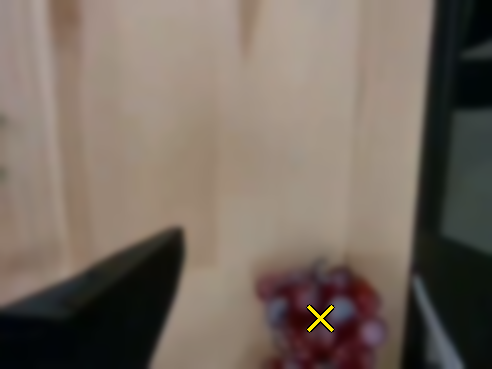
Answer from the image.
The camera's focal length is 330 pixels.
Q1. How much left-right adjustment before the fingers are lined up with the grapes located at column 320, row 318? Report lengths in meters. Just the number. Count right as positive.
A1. +0.016

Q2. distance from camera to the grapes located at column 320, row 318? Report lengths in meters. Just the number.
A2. 0.197

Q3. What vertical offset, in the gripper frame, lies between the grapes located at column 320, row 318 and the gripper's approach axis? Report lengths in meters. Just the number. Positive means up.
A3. -0.085

